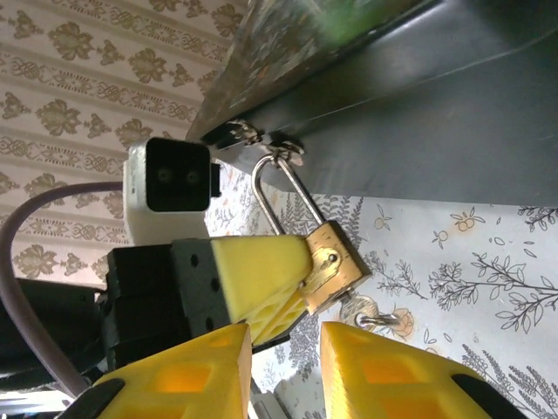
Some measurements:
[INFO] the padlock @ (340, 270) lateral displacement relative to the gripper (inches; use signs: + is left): -0.8
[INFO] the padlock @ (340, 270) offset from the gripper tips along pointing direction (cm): 3.5
